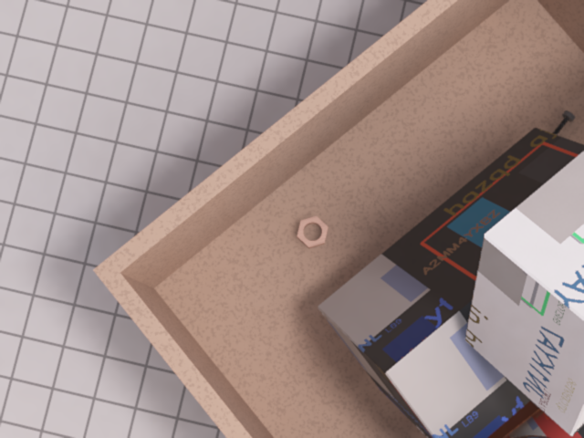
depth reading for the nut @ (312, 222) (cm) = 62.3
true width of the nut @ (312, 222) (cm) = 1.8
